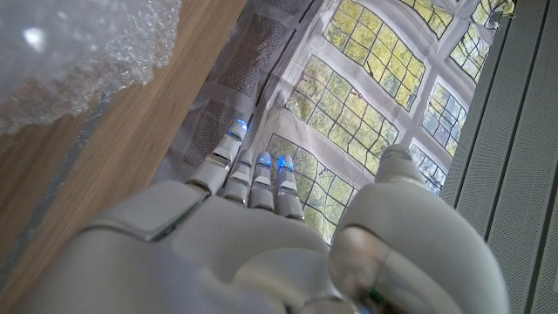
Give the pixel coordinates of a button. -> No button in this image
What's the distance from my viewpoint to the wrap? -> 162 mm
